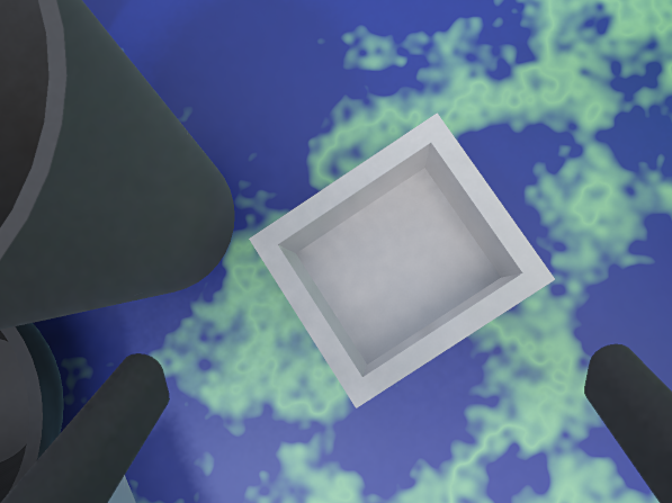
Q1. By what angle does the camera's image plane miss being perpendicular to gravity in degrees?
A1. ~9 degrees

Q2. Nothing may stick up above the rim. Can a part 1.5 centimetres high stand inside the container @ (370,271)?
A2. yes

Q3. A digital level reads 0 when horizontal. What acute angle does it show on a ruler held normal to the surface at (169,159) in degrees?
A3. ~7 degrees

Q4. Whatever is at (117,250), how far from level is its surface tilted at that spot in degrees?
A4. ~83 degrees

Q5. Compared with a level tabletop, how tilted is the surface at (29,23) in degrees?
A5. ~83 degrees

